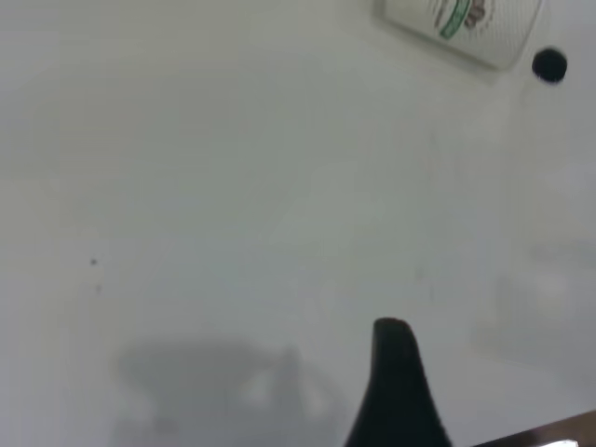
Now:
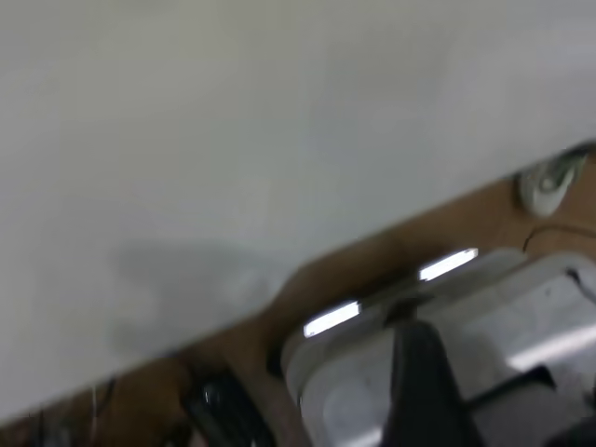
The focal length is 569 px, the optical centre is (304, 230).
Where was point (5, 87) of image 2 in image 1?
[168, 202]
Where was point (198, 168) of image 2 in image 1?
[347, 316]
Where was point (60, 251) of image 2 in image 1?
[184, 387]
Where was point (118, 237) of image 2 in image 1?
[249, 381]
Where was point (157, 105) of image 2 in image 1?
[315, 243]
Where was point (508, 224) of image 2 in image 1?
out of view
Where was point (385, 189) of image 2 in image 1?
[552, 377]
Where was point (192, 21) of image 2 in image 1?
[364, 166]
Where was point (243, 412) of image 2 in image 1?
out of view
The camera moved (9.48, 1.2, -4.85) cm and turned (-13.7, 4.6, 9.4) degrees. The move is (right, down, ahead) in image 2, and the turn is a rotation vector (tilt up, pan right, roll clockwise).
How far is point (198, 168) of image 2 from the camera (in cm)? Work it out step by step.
Same point in image 1: (347, 316)
Lens distortion: small
With the camera's turn undone = (347, 316) rotated by (13.7, -4.6, -9.4) degrees = (303, 175)
Shift in x = 303 - 198 = 105 px
Pixels from centre = 303 - 304 = -1 px
Depth = (focal length * move right - pixels from centre * move ahead) / shift = (569 * 9.48 - (-1) * (-4.85)) / 105 = (5394.12 - 4.85) / 105 = 5389.27 / 105 = 51.3 cm
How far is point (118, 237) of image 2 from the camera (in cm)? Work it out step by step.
Same point in image 1: (249, 381)
Lens distortion: small
With the camera's turn undone = (249, 381) rotated by (13.7, -4.6, -9.4) degrees = (219, 253)
Shift in x = 219 - 118 = 101 px
Pixels from centre = 219 - 304 = -85 px
Depth = (focal length * move right - pixels from centre * move ahead) / shift = (569 * 9.48 - (-85) * (-4.85)) / 101 = (5394.12 - 412.25) / 101 = 4981.87 / 101 = 49.3 cm
